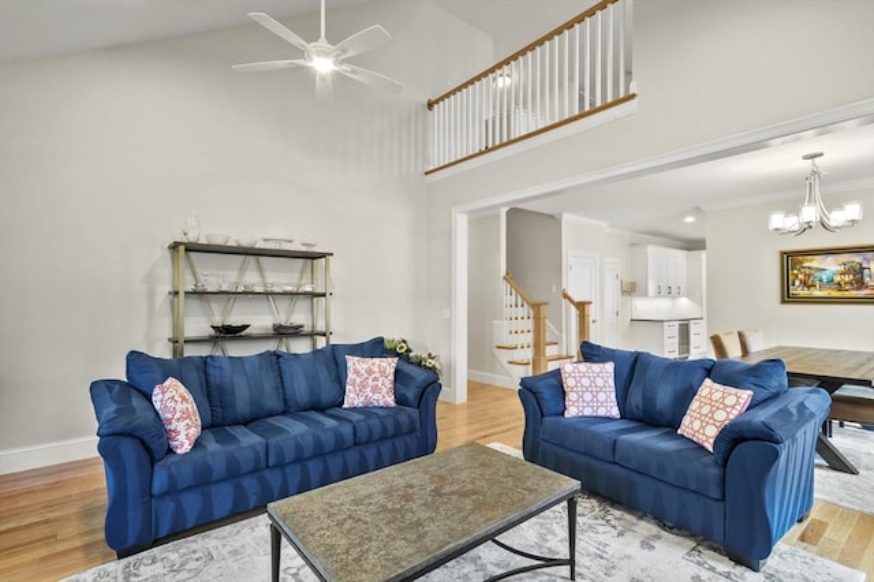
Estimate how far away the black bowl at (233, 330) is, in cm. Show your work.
Edge pixels: (210, 326), (251, 326)
Actual span ≈ 39.9 cm
Span in pixels = 251 - 210 = 41 px
Focal length ≈ 430 px
Distance from the camera = focal length · actual span / span in pixels = 430 · 39.9 / 41 = 418.5 cm
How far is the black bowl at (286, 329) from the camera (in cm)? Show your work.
Edge pixels: (272, 328), (304, 328)
Actual span ≈ 34.4 cm
Span in pixels = 304 - 272 = 32 px
Distance from the camera = focal length · actual span / span in pixels = 430 · 34.4 / 32 = 462.2 cm
